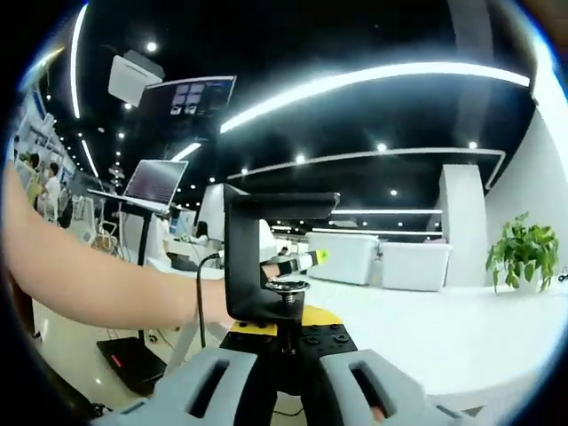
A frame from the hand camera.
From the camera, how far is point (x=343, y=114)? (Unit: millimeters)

Around 2357 millimeters

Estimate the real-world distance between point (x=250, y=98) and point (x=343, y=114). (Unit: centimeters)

Around 139.5 centimeters

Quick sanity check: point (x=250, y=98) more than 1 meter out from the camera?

Yep

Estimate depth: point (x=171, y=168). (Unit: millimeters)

Around 723 millimeters

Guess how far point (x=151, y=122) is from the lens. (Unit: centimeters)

Around 68.9 centimeters

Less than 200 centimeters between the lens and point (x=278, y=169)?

Nope

